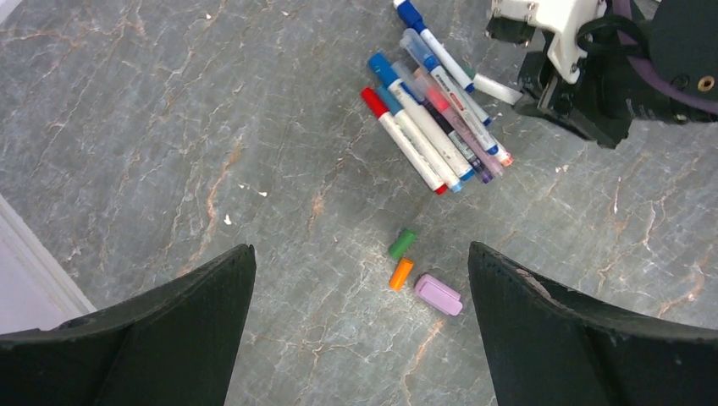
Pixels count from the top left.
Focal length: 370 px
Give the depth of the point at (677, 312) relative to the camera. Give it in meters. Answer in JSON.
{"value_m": 0.337}
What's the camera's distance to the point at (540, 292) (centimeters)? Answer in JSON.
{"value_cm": 9.2}
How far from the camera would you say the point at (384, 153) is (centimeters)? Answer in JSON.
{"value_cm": 35.5}
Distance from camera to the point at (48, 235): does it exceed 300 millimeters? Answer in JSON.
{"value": true}
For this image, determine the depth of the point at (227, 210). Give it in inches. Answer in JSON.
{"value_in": 14.8}
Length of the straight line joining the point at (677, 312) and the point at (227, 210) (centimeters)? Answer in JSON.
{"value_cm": 44.4}
